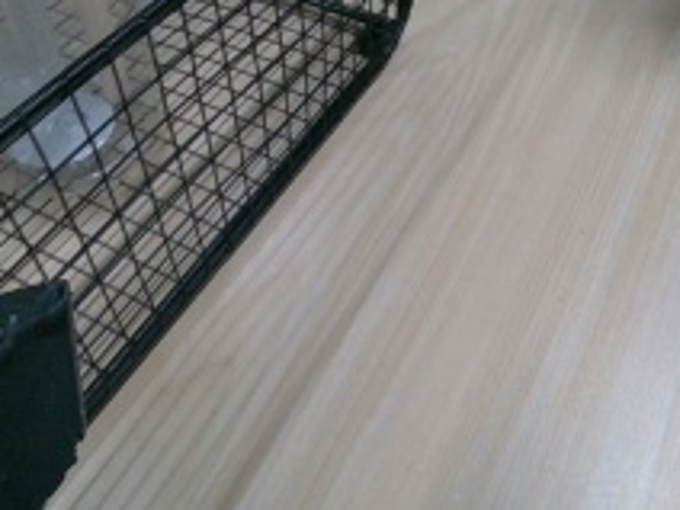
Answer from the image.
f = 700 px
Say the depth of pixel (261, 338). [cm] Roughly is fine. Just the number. 23
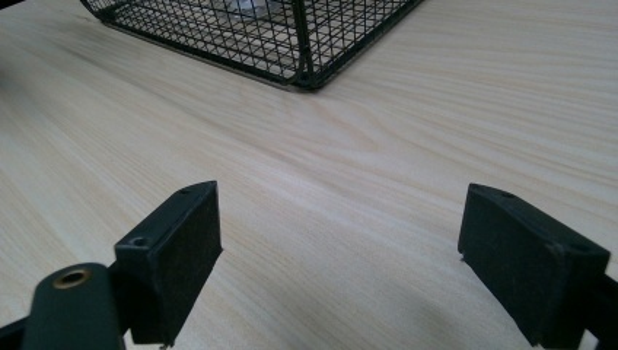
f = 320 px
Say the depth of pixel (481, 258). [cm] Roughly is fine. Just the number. 8
